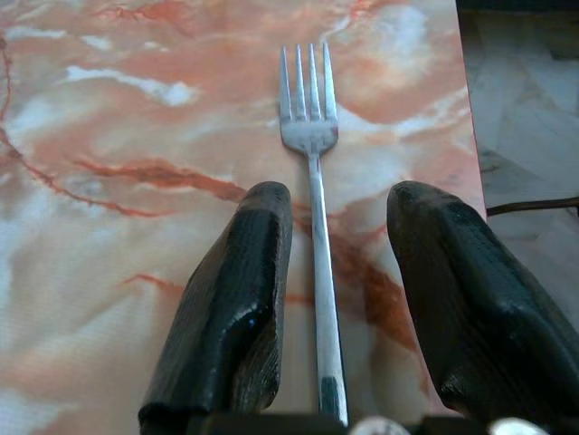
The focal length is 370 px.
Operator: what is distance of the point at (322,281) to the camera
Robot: 10.3 cm
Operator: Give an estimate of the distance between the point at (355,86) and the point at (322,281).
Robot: 9.2 cm
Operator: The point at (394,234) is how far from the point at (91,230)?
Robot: 10.0 cm
